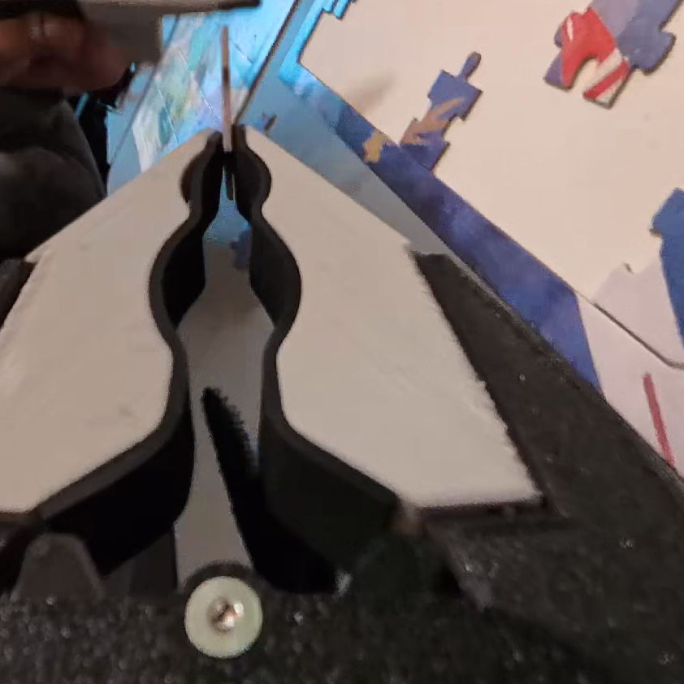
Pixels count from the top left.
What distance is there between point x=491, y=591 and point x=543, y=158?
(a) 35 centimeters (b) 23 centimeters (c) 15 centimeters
c
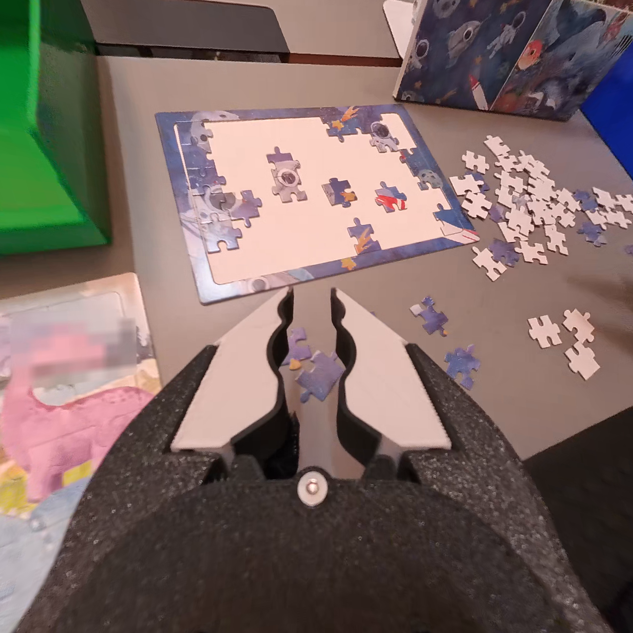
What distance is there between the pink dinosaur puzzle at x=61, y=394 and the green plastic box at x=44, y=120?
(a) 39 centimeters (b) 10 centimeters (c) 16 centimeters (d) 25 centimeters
c
